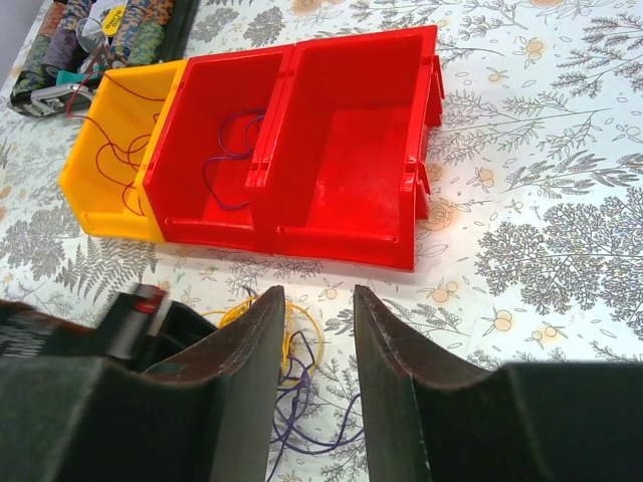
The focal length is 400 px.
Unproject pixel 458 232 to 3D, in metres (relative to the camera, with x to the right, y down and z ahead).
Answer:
(0.109, -0.010, 0.313)

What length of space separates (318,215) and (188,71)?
0.191 m

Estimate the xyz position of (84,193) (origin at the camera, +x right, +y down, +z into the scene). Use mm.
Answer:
(-251, -55, 415)

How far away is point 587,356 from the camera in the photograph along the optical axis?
255 mm

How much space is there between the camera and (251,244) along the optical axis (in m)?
0.339

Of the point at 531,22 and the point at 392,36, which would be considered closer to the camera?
the point at 392,36

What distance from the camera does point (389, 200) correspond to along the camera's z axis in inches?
13.48

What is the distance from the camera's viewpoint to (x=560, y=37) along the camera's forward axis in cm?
33.7

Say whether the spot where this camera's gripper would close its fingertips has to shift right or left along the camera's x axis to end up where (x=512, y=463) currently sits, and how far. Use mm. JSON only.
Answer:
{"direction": "right", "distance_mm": 18}

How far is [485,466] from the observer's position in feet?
0.132

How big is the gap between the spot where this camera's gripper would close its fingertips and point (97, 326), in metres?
0.111

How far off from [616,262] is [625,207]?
0.137 feet

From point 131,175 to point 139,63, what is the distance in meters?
0.145

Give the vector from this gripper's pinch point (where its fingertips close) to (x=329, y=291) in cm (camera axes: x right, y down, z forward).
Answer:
(0.7, 2.0, 18.7)

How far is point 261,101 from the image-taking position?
41.2 centimetres

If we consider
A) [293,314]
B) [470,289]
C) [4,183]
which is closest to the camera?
[470,289]

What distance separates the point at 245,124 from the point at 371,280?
23.1 cm

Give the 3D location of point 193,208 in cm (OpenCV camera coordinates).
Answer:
(-13.0, -3.8, 39.9)

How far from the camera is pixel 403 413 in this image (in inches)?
2.46

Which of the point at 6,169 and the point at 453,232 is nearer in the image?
the point at 453,232

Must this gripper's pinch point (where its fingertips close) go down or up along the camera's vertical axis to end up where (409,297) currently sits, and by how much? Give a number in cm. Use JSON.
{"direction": "down", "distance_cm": 2.2}

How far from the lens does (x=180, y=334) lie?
0.723 feet

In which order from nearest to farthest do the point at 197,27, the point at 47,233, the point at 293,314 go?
the point at 293,314 → the point at 47,233 → the point at 197,27

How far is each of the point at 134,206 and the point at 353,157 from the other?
26.5 cm

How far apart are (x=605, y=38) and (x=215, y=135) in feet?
1.199

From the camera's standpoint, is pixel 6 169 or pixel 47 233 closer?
pixel 47 233

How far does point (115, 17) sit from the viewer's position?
0.564 metres
